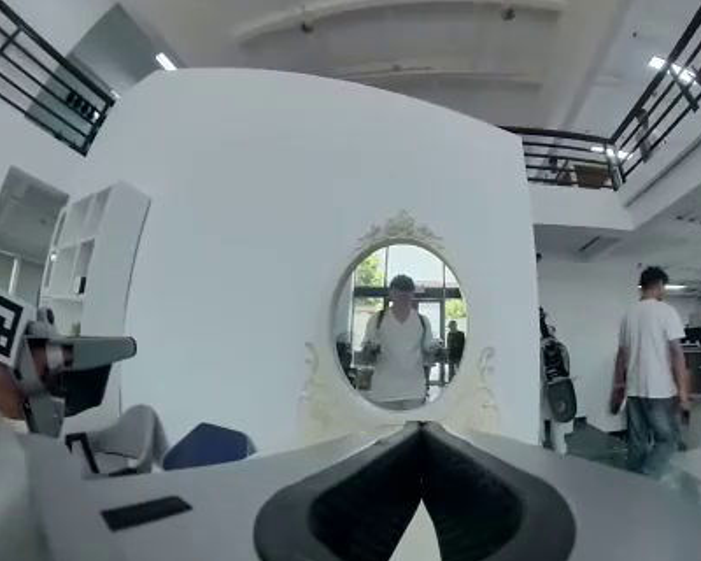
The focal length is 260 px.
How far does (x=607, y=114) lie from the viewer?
269.9cm

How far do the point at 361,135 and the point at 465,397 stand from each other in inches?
42.37

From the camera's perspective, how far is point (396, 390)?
31.43 inches

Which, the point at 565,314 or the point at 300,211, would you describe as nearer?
the point at 300,211

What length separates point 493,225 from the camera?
80.1 centimetres

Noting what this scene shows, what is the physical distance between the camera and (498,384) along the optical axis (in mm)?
677

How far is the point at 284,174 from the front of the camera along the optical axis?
1.122m

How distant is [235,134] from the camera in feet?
4.324

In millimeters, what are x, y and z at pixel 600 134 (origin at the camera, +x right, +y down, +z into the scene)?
(4143, -2720, 2946)

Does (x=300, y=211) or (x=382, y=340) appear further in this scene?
(x=300, y=211)

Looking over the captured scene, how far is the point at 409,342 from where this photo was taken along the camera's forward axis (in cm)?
82.3

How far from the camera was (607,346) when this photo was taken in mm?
2543

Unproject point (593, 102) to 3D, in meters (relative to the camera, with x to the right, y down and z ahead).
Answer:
(3.746, -3.100, 2.687)

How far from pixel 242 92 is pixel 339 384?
1.690 metres

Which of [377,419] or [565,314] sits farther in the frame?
[565,314]

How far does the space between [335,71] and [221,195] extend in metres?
4.708

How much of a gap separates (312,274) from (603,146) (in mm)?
3703
